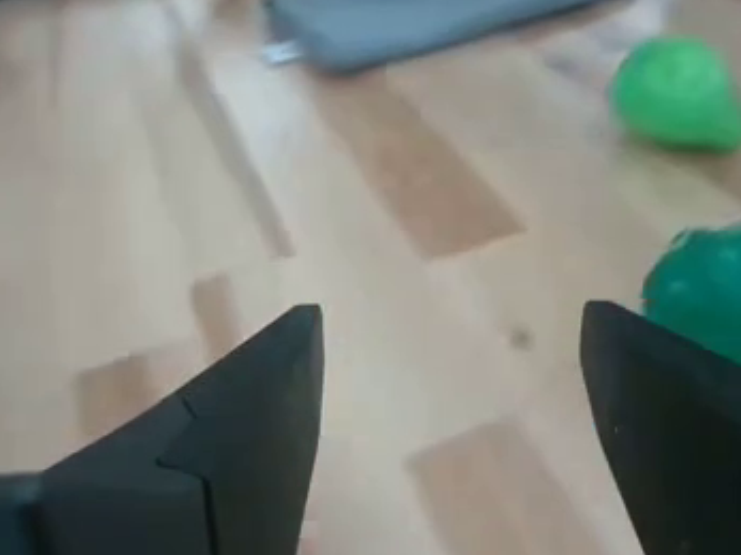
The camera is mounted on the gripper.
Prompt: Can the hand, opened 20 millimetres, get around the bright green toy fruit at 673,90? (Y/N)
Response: N

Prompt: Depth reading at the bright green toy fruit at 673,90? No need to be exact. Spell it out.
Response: Three hundred four millimetres

